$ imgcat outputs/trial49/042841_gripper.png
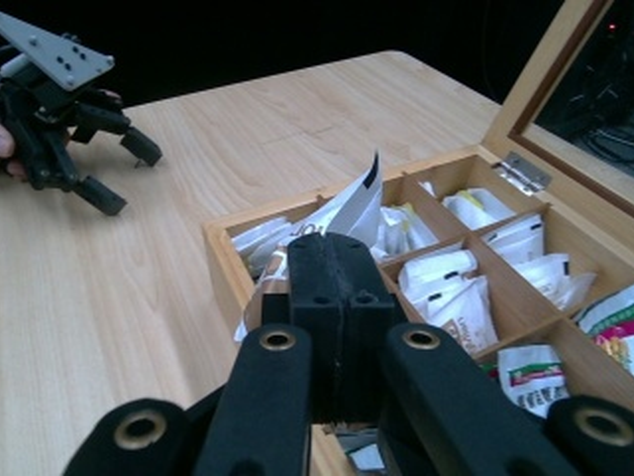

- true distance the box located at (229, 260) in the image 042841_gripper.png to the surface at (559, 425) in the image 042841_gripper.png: 208 mm.
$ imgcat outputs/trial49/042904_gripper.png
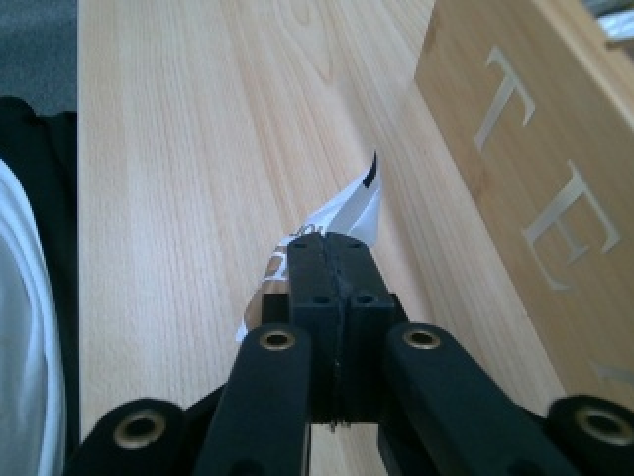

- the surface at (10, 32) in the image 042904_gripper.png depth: 1200 mm.
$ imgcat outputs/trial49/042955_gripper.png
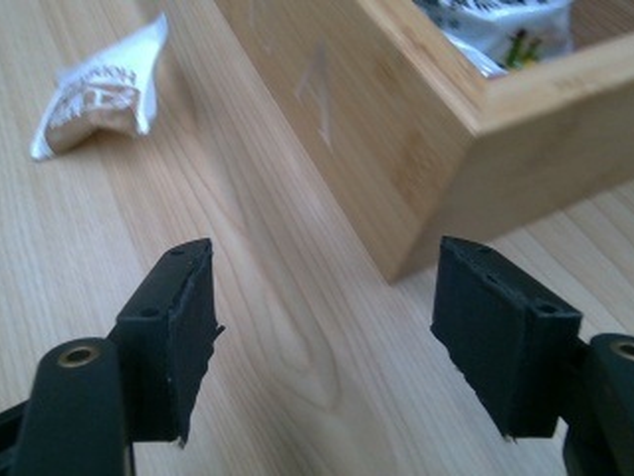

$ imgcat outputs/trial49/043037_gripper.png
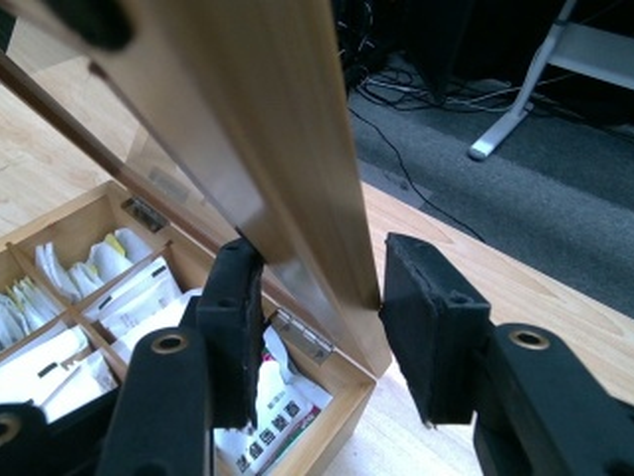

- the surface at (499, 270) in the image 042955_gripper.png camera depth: 83 mm.
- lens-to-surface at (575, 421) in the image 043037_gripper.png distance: 55 mm.
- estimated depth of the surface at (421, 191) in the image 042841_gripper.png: 308 mm.
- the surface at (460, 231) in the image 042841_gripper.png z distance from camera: 280 mm.
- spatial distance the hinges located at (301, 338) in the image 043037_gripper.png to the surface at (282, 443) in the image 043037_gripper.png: 53 mm.
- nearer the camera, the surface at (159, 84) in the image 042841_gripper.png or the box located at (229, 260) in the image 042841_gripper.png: The box located at (229, 260) in the image 042841_gripper.png.
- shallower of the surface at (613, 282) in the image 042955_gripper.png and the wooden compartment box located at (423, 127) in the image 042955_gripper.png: The wooden compartment box located at (423, 127) in the image 042955_gripper.png.
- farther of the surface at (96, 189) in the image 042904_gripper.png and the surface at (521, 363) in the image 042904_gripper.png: The surface at (96, 189) in the image 042904_gripper.png.
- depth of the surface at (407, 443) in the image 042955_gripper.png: 126 mm.
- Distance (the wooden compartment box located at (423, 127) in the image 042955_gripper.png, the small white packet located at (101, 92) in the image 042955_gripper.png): 121 mm.
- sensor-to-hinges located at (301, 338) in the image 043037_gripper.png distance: 232 mm.
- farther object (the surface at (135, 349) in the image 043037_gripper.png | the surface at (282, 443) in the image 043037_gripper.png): The surface at (282, 443) in the image 043037_gripper.png.
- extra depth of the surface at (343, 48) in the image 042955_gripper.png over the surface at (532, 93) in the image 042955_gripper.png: 28 mm.
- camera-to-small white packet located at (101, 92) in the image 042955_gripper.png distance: 155 mm.
